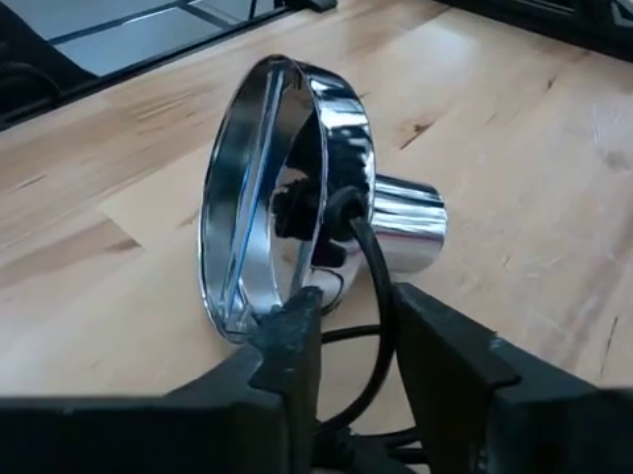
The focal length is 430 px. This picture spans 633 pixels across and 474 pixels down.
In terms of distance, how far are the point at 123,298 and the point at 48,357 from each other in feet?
0.112

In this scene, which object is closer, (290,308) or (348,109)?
(290,308)

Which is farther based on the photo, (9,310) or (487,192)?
(487,192)

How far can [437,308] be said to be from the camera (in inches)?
3.51

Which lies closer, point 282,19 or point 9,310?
point 9,310

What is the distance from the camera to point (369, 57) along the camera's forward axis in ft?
1.112

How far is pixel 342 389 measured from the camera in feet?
0.512

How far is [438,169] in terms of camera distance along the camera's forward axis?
24.6 cm

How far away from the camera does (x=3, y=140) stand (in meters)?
0.246

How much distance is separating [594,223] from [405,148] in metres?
0.108

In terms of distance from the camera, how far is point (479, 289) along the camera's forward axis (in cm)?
18.9

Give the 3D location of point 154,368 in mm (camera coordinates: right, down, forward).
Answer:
(-60, 49, 158)

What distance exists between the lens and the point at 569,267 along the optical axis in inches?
7.89

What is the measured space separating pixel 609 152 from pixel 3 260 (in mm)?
339

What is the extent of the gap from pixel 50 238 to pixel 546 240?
0.239 m

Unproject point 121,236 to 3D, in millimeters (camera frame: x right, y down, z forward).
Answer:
(-92, 0, 201)

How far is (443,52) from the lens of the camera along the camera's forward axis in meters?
0.353
